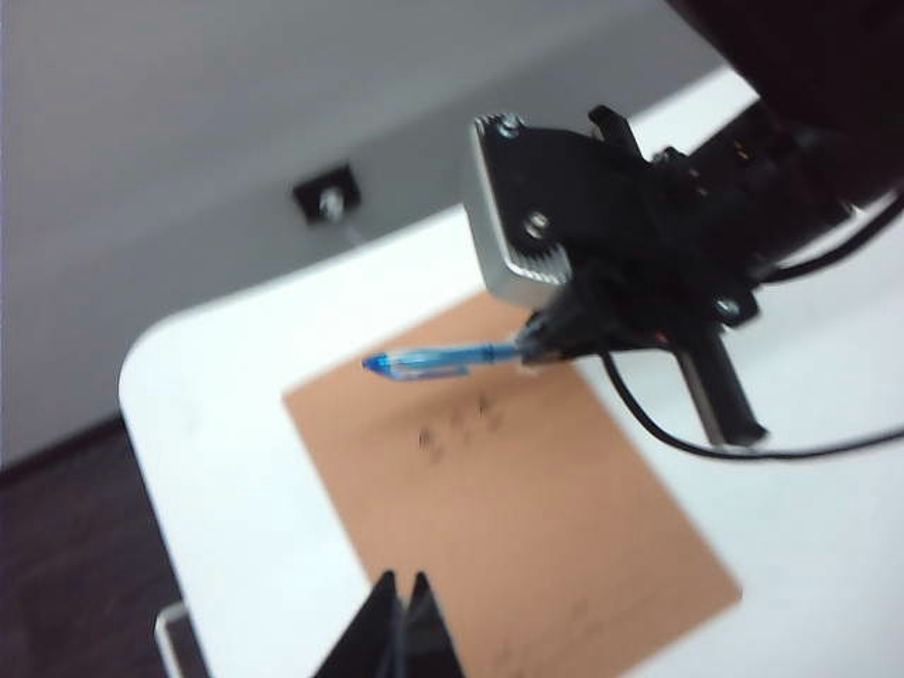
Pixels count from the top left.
[request] Work out how far the notebook near <523, 524> is from the camera's viewpoint. No need to be exact. Tell me briefly.
[reply] About 38 centimeters.
[request] How much left-right adjustment before the fingers are lined up with the notebook near <523, 524>? No need to be exact. Tell me briefly.
[reply] Should be 4 centimeters to the right.
